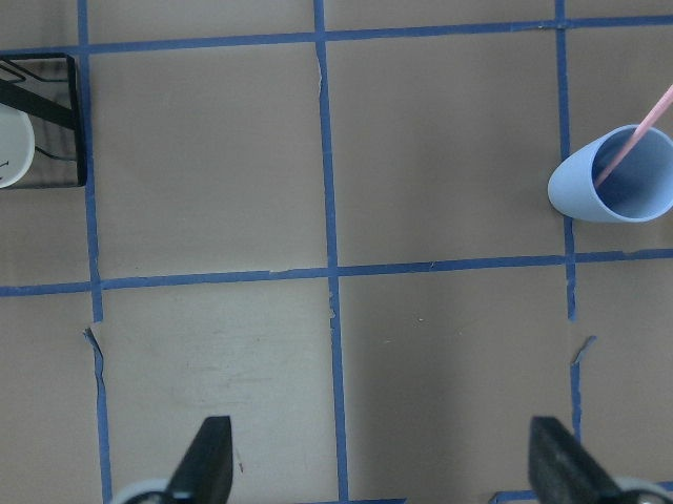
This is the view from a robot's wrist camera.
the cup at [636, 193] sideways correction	right 25.2 cm
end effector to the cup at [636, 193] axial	28.9 cm
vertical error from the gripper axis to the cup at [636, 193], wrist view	up 8.0 cm
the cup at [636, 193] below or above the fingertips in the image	above
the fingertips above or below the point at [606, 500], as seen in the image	above
